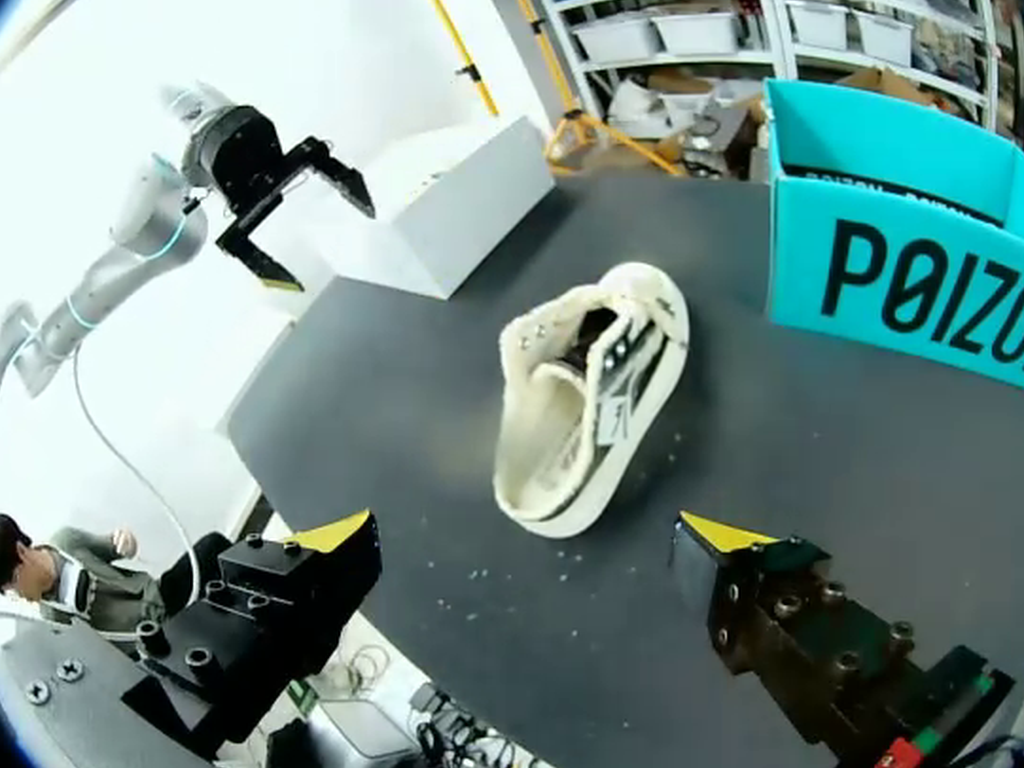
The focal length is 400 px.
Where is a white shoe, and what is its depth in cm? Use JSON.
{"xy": [595, 358], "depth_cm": 25.6}
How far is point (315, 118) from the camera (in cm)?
122.6
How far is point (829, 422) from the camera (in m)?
0.25
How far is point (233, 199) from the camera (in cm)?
25.2
